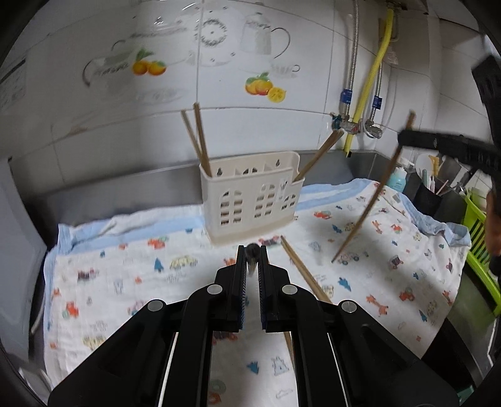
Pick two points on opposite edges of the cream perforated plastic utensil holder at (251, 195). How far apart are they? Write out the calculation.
Real size ≈ 15.4 cm
Edges: (248, 155), (259, 234)
Size in pixels = √((259 − 248)² + (234 − 155)²) = 80 px
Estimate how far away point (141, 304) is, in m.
0.230
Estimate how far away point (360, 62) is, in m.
0.393
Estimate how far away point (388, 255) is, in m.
0.343
